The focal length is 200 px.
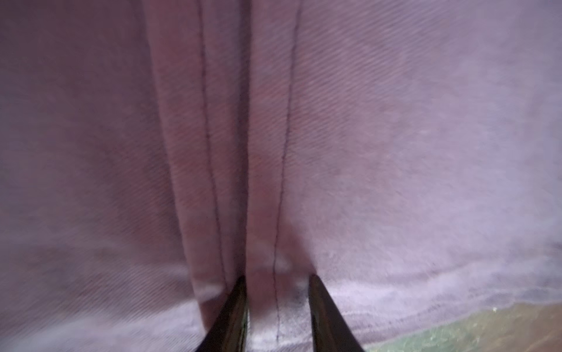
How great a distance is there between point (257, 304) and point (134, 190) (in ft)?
0.219

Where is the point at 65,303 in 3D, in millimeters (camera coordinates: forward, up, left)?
(73, -45, 79)

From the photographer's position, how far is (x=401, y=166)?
80 mm

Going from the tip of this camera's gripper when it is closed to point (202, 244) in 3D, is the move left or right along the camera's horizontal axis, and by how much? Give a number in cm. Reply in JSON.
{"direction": "left", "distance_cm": 2.9}

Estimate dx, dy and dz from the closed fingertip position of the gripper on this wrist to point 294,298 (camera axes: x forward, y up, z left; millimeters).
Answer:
(-1, -4, -8)

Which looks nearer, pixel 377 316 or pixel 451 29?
pixel 451 29

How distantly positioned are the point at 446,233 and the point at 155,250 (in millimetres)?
135

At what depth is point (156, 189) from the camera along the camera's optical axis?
0.067 m

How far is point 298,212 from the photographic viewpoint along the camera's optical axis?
79mm

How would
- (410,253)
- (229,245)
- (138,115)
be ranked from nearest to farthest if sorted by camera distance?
1. (138,115)
2. (229,245)
3. (410,253)

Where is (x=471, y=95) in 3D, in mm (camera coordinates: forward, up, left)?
(73, 28, -72)

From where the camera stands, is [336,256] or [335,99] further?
[336,256]

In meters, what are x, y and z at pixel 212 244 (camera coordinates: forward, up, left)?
(0.078, -0.026, 0.026)

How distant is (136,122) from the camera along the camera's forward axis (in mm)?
59

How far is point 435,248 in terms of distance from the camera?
10.3 cm

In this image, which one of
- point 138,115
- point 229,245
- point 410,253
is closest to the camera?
point 138,115

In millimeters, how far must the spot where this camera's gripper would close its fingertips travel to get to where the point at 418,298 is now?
87

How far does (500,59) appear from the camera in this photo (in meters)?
0.070

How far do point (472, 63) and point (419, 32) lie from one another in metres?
0.025

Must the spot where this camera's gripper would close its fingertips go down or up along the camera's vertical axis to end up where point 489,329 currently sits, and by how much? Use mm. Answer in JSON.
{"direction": "down", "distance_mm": 104}

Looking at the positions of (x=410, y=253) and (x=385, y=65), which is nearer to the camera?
(x=385, y=65)

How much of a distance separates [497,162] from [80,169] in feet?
0.532

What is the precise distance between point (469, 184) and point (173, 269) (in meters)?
0.134

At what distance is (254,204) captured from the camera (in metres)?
0.074

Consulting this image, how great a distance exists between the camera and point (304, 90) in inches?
2.43

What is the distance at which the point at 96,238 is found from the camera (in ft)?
0.227

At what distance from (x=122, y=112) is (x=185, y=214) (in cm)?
3.6
